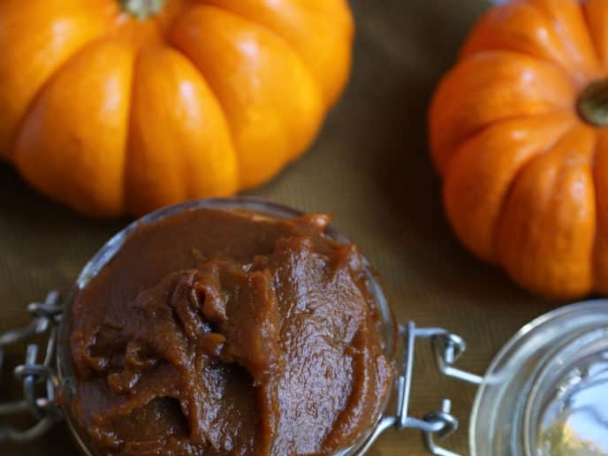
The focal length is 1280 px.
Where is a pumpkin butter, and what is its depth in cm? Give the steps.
Position in the image: (226, 352)
Edge pixels: (75, 386), (377, 317)
Size in the image = √((377 − 75)² + (386 − 317)²) = 310 px
Physical size ≈ 7.0 cm
Distance = focal length × physical size ÷ size in the image = 1280 × 7.0 ÷ 310 = 28.9 cm
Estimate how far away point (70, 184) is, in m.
0.361
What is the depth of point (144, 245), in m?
0.306
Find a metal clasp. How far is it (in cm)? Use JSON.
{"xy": [23, 373], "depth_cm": 32.2}
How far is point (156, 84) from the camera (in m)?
0.346
